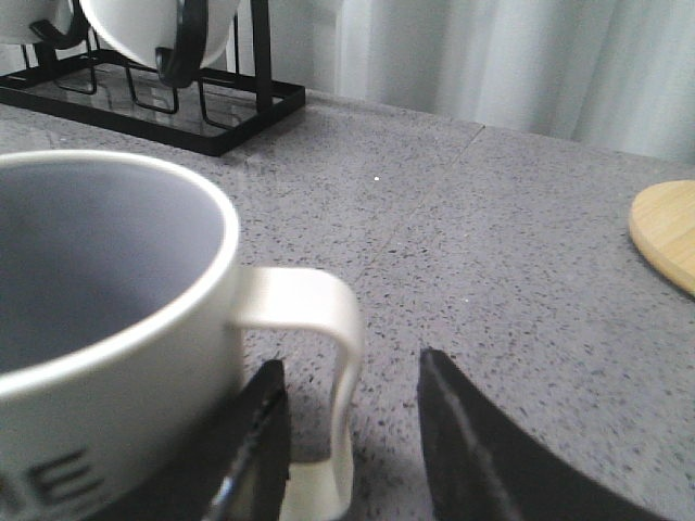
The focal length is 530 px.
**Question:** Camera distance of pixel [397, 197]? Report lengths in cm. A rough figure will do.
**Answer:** Roughly 32 centimeters

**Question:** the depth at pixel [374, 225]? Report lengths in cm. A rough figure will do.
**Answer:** Roughly 30 centimeters

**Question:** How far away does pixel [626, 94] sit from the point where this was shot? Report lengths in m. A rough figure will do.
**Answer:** Roughly 0.41 meters

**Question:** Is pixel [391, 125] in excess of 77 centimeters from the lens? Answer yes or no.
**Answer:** No

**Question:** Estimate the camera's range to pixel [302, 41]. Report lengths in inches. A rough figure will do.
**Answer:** Roughly 19 inches

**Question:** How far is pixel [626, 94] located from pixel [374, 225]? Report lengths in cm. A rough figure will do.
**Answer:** Roughly 25 centimeters

